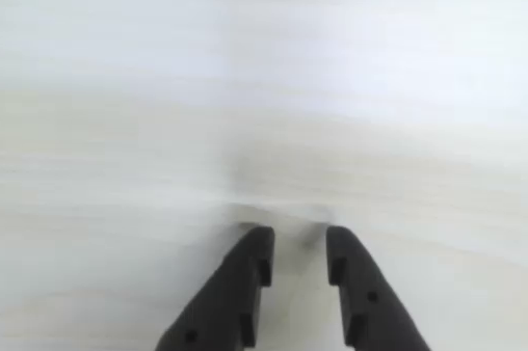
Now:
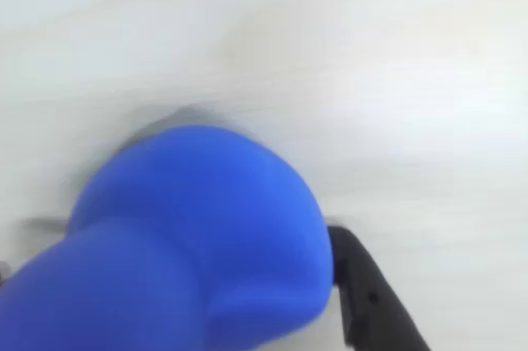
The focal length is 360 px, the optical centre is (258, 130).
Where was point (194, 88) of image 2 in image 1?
out of view
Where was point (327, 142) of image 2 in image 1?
out of view
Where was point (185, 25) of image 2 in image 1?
out of view
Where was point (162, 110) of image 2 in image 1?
out of view
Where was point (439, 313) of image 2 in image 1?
out of view
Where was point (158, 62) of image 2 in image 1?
out of view
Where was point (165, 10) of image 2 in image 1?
out of view
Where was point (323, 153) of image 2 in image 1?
out of view
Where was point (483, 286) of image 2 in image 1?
out of view
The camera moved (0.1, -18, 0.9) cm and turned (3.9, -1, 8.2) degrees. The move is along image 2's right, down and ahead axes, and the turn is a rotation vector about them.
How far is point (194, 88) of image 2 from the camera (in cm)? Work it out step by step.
In image 1: out of view, so can't triangulate
Depth by eye ≈ 11.5 cm
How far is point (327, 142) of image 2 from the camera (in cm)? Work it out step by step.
In image 1: out of view, so can't triangulate
Depth by eye ≈ 11.4 cm
